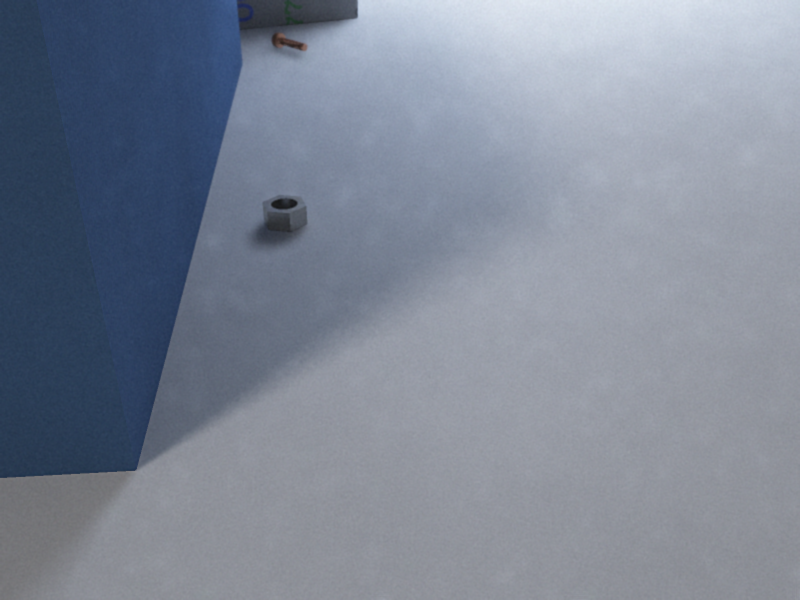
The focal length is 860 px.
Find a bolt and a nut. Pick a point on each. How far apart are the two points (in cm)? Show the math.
Bolt: at (282, 42), depth ≈ 45.6 cm
Nut: at (285, 213), depth ≈ 27.1 cm
Difference in the image plane ≈ 11.3 cm
Depth difference = 45.6 - 27.1 = 18.5 cm
Straight-line distance = sqrt(difference in the image plane^2 + depth difference^2) = sqrt(11.3^2 + 18.5^2) = 21.7 cm
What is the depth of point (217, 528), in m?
0.17
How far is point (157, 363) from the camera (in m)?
0.20
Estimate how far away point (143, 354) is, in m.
0.19
